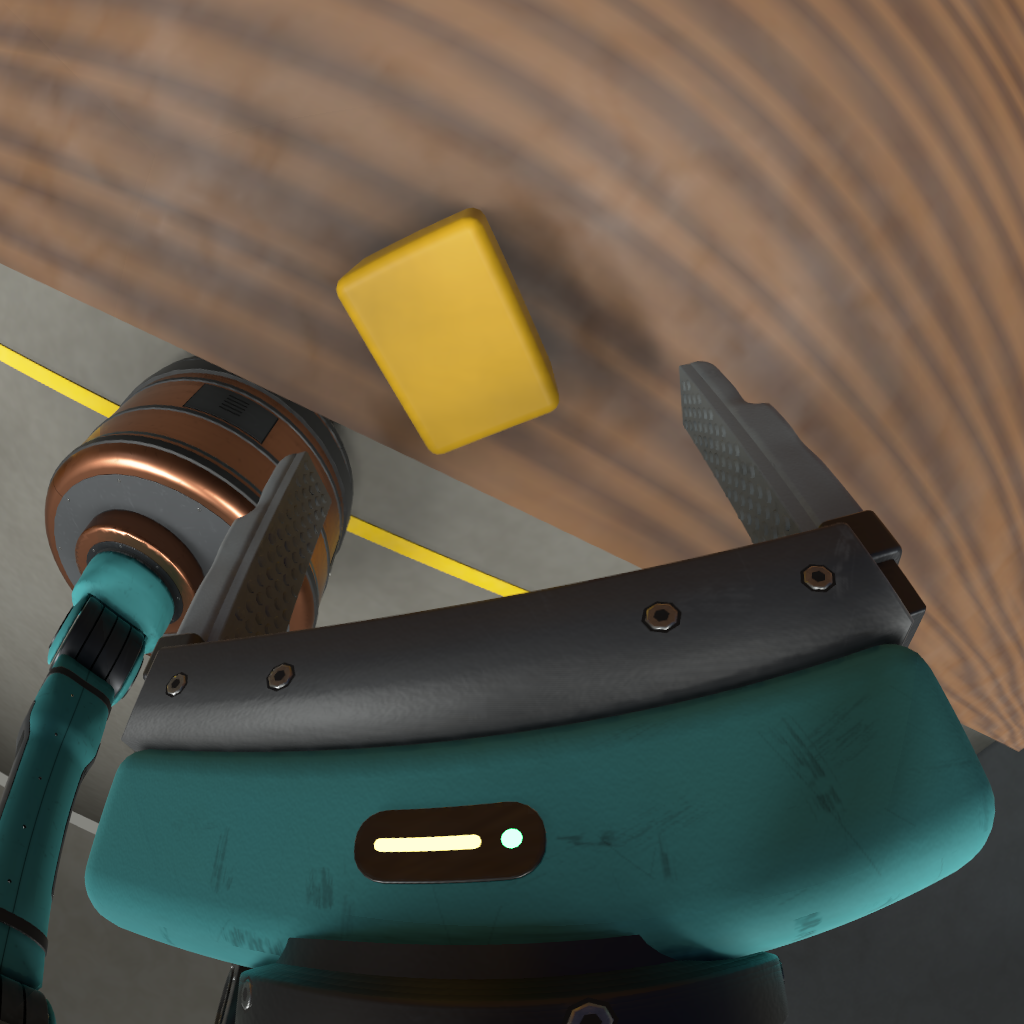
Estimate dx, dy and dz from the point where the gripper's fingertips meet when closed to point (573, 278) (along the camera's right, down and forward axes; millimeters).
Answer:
(25, -50, 1)

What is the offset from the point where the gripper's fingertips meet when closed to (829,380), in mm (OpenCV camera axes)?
(127, -28, 22)

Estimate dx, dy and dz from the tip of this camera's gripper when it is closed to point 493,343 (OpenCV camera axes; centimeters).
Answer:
(0.1, -2.1, -1.8)

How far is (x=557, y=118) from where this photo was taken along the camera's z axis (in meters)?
0.12

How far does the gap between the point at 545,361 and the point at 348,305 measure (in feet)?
0.18

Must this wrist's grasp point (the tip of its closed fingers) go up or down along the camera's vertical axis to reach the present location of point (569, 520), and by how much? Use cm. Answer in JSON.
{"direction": "down", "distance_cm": 2.6}

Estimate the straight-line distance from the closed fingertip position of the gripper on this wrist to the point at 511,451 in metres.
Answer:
0.04

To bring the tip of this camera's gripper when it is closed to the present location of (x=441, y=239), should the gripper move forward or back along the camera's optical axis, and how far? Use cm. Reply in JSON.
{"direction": "back", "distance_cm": 3.5}

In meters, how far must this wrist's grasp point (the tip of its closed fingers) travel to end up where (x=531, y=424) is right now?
0.04

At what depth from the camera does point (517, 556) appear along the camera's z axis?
4.527 feet

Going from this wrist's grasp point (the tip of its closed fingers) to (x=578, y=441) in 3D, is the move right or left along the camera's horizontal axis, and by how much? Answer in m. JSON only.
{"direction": "right", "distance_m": 0.030}

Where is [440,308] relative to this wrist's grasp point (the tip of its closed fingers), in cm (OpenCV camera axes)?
(-1.3, -2.9, -2.5)

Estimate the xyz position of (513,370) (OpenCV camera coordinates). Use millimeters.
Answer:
(0, -38, 138)

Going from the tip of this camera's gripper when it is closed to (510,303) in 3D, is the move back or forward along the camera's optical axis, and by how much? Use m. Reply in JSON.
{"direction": "back", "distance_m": 0.024}

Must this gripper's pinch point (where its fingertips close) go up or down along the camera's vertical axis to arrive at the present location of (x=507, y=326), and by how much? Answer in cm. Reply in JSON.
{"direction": "up", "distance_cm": 2.5}

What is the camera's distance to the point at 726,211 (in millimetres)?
137

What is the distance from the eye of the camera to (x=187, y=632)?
0.313 ft

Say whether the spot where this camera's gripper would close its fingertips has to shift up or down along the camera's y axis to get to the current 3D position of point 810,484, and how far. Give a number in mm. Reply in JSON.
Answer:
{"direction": "down", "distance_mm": 17}

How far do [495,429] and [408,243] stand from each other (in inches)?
2.26

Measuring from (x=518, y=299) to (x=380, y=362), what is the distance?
0.04 metres
